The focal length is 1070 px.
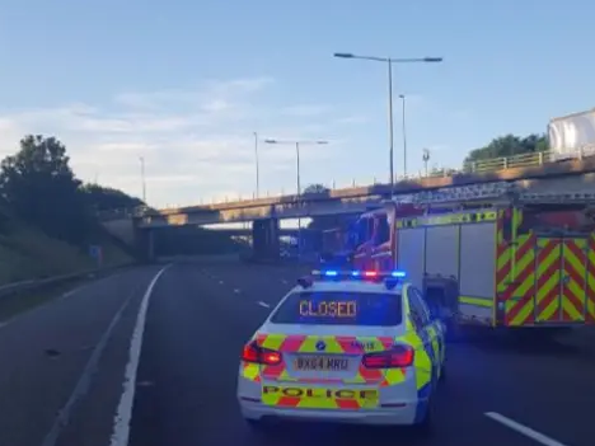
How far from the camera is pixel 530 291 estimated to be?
17.6m

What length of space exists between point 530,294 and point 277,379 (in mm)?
8983

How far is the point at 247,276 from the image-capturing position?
59362 millimetres

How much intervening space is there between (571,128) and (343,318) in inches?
1699

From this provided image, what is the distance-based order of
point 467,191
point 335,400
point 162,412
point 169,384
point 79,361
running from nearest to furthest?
point 335,400, point 162,412, point 169,384, point 79,361, point 467,191

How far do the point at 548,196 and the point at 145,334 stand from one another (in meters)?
8.53

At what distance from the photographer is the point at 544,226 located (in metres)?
18.0

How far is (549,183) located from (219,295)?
19.2 metres

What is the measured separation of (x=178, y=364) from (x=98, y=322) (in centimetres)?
985

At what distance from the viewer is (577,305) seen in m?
17.8

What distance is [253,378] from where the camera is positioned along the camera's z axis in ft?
31.6

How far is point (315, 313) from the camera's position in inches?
404

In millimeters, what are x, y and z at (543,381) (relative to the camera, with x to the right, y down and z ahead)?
(3179, 2054, 13798)

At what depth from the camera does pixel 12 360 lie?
56.0ft

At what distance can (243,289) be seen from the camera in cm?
4249

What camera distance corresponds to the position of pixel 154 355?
17563 mm

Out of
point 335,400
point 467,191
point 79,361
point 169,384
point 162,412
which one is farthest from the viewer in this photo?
point 467,191

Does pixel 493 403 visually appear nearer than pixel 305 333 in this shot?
No

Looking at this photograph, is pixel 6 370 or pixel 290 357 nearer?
pixel 290 357

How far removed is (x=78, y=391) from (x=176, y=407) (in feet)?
6.38

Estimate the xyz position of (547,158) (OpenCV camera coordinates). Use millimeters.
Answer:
(12391, -3217, 52958)

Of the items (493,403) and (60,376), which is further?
(60,376)

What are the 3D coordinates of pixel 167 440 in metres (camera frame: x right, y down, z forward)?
(-1.20, 2.00, 9.92)
